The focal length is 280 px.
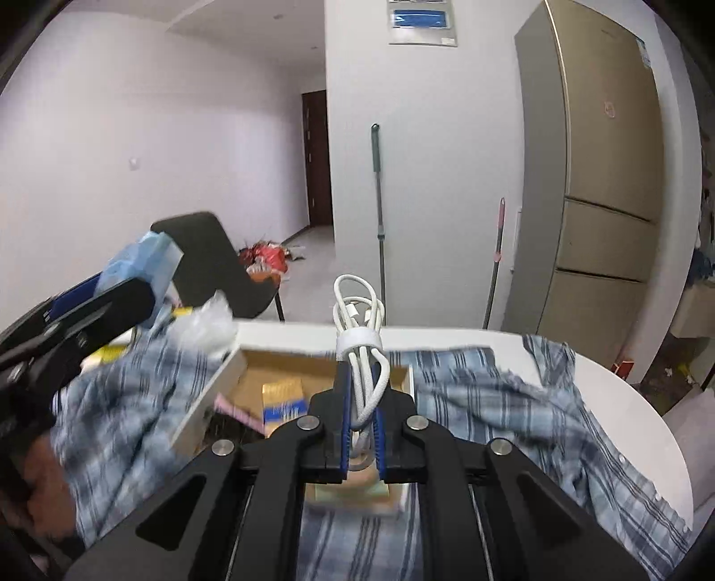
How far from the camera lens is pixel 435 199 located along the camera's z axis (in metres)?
1.22

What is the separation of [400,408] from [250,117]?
321.3 centimetres

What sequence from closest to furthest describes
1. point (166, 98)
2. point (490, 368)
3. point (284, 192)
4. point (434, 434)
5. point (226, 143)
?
1. point (434, 434)
2. point (490, 368)
3. point (166, 98)
4. point (226, 143)
5. point (284, 192)

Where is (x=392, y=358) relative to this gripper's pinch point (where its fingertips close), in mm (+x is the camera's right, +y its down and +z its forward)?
(55, 54, 280)

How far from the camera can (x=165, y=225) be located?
836mm

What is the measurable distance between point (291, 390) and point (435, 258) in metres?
1.18

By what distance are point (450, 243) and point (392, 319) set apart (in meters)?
0.54

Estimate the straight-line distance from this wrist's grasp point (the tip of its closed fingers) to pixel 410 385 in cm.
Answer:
19.2

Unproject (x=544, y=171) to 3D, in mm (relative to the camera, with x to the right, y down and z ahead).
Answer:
(737, -494, 799)

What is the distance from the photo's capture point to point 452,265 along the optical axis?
1.35 metres

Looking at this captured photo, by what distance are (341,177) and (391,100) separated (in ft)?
1.53

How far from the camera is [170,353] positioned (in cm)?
33.9

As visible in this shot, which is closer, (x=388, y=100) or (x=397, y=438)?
(x=397, y=438)

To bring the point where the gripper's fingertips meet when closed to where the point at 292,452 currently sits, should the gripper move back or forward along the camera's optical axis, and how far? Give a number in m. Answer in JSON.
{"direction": "back", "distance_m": 0.063}

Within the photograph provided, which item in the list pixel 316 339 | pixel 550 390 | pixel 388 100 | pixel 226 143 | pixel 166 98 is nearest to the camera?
pixel 550 390

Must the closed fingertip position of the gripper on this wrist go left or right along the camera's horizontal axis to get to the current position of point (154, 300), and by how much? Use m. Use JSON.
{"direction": "left", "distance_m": 0.086}

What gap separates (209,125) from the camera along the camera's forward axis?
1798 mm

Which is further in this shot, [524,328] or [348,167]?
[348,167]

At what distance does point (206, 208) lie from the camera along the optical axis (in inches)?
80.02

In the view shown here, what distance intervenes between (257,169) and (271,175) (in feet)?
1.00

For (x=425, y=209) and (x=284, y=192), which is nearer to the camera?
(x=425, y=209)

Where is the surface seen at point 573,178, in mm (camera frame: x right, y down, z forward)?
(700, -386, 614)

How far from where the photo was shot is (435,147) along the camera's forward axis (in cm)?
110.6

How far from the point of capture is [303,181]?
3.85 meters

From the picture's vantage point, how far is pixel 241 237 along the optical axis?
102.82 inches

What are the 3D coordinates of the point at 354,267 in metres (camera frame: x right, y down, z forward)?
(-0.009, -0.167, 1.473)

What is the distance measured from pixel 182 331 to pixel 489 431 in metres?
0.48
